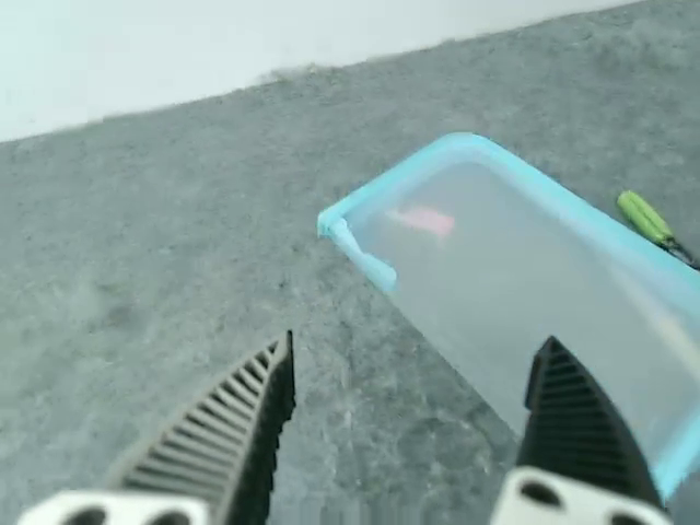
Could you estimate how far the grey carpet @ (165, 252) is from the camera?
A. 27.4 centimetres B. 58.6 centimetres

A. 27.4 centimetres

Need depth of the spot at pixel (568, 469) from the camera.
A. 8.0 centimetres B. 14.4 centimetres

A. 8.0 centimetres

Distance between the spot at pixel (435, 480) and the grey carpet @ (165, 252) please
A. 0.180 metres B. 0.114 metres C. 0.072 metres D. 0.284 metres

A. 0.180 metres

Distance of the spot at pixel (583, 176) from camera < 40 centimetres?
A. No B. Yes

B. Yes

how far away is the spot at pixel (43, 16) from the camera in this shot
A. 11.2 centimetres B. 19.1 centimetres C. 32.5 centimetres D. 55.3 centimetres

C. 32.5 centimetres

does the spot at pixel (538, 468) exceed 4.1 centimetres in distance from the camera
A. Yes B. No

A. Yes

